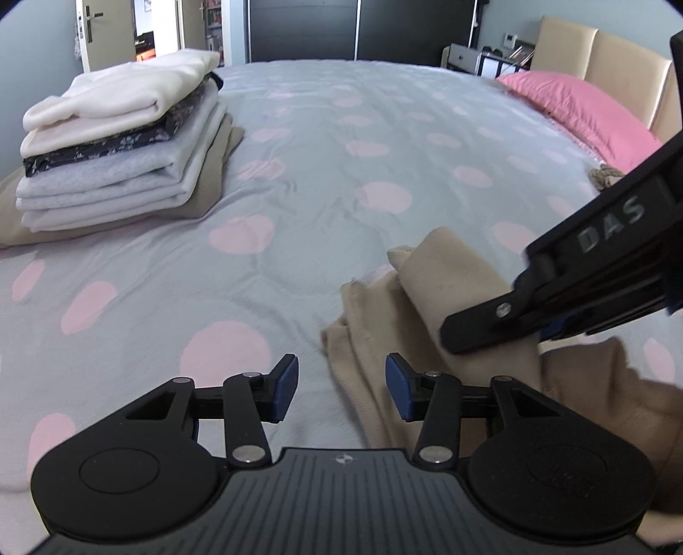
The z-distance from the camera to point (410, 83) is 92cm.
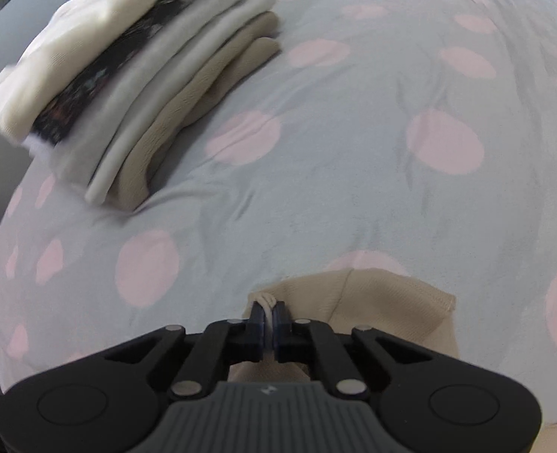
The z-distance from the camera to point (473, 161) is 18cm.
